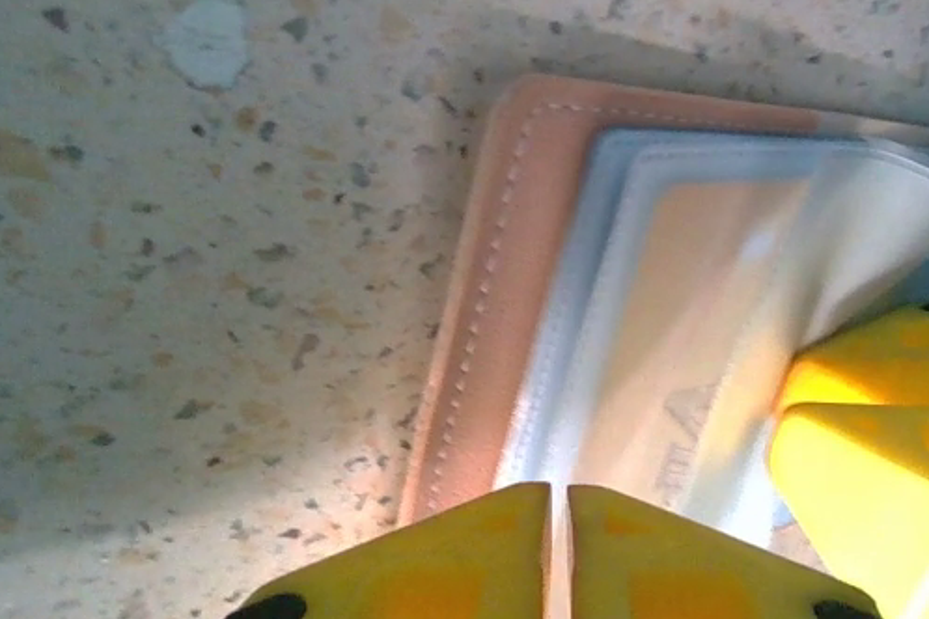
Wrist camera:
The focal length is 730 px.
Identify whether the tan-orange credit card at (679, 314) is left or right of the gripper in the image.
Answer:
right
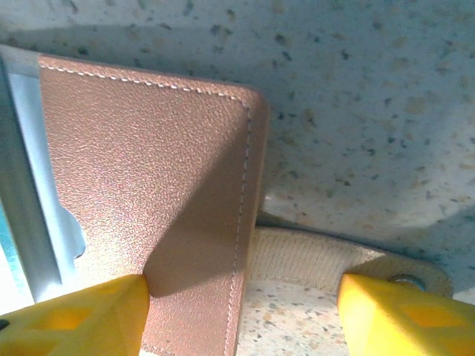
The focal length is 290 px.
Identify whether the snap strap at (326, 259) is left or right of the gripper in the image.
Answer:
right
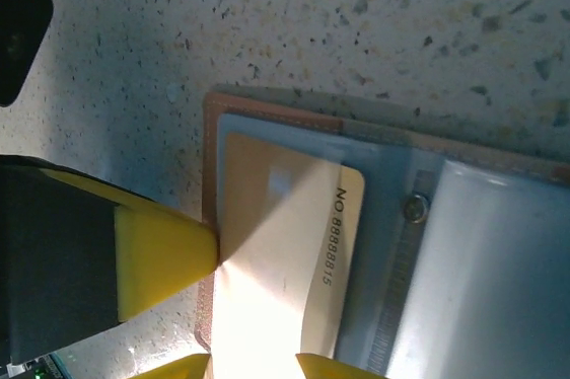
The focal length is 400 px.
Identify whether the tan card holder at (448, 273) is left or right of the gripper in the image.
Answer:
right
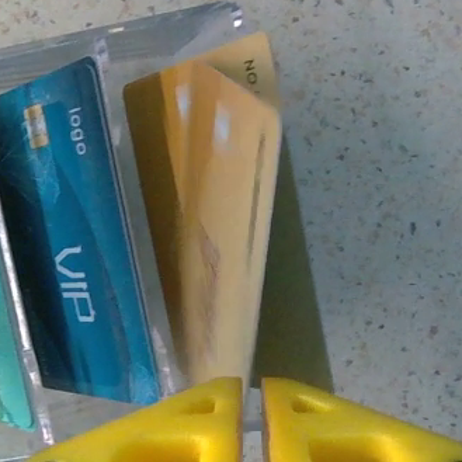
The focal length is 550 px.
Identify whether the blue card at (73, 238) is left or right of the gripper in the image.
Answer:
left
